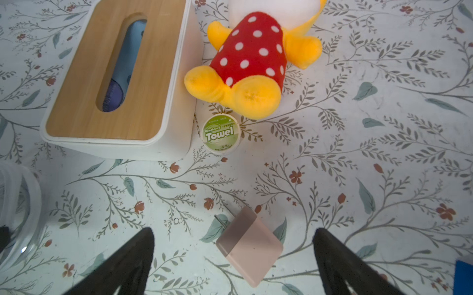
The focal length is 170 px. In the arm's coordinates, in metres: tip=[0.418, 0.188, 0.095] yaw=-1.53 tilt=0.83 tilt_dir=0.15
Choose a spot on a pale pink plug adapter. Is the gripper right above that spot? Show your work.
Pale pink plug adapter: pixel (250, 247)
Where the gripper would land: (242, 229)
Offset right in the picture ~ 0.006 m
Offset up in the picture ~ -0.013 m
Picture right, in the arm's axes = (cos(yaw), sin(yaw)) = (cos(-1.53), sin(-1.53)) = (0.041, -0.999)
Picture up, in the arm's axes = (-sin(yaw), cos(yaw)) = (0.999, 0.041)
Move = offset right * picture right + offset up * picture up = 0.006 * (0.041, -0.999) + (-0.013) * (0.999, 0.041) = (-0.013, -0.007) m
Target = tip + move = (0.418, 0.188) + (-0.013, -0.007) = (0.405, 0.181) m
Length of the move = sqrt((-0.013)**2 + (-0.007)**2) = 0.015 m
Lined up (within 0.02 m)? 0.015 < 0.02, so yes
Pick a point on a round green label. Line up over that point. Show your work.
Round green label: pixel (220, 134)
Where the gripper would land: (242, 229)
Offset right in the picture ~ -0.024 m
Offset up in the picture ~ 0.091 m
Picture right, in the arm's axes = (cos(yaw), sin(yaw)) = (cos(-1.53), sin(-1.53)) = (0.041, -0.999)
Picture up, in the arm's axes = (-sin(yaw), cos(yaw)) = (0.999, 0.041)
Move = offset right * picture right + offset up * picture up = -0.024 * (0.041, -0.999) + 0.091 * (0.999, 0.041) = (0.090, 0.028) m
Target = tip + move = (0.418, 0.188) + (0.090, 0.028) = (0.508, 0.216) m
Length of the move = sqrt(0.090**2 + 0.028**2) = 0.094 m
Lined up before the move (within 0.02 m)? 0.094 >= 0.02, so no
